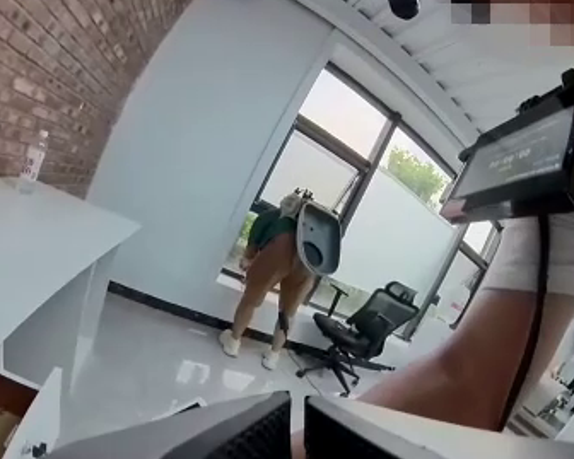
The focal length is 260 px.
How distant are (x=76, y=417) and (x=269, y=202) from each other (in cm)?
212.6

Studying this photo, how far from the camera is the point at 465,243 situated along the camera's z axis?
11.044 ft

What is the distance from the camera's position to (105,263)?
104.1 cm

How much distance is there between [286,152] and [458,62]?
6.051 ft

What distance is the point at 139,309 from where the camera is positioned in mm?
1812

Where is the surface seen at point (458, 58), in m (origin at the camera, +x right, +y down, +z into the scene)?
(1.519, -1.618, 1.931)

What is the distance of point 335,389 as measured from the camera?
1.892 meters

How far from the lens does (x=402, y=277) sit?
303.0 centimetres

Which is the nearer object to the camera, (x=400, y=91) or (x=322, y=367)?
(x=322, y=367)

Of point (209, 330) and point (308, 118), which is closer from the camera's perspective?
point (209, 330)

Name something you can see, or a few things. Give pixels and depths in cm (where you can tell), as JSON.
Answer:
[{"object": "person", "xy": [275, 265]}, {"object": "office chair", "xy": [363, 333], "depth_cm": 218.7}]

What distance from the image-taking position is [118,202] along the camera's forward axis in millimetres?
1823

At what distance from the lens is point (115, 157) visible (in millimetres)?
1777

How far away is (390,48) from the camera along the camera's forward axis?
216.3 cm

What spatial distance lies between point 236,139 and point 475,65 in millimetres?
2217

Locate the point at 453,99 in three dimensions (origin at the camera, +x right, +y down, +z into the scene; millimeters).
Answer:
(1793, -1491, 2465)

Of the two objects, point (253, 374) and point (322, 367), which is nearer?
point (253, 374)

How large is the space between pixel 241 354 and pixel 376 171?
2289 millimetres
